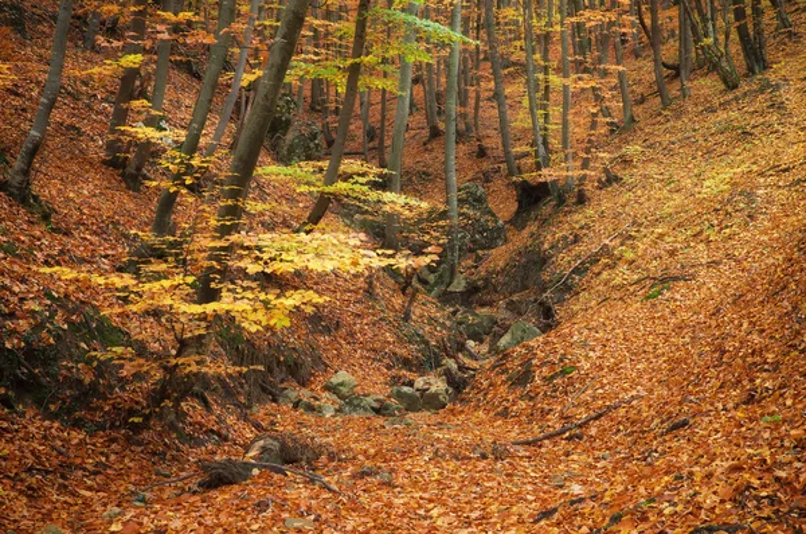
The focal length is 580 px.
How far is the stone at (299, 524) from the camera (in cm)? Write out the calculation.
Edges: (283, 523), (314, 524)
True span ≈ 28.0 cm
Apparent span = sqrt((314 - 283)^2 + (524 - 523)^2) = 31 px
Depth = focal length * true span / apparent span = 580 * 28.0 / 31 = 523.9 cm
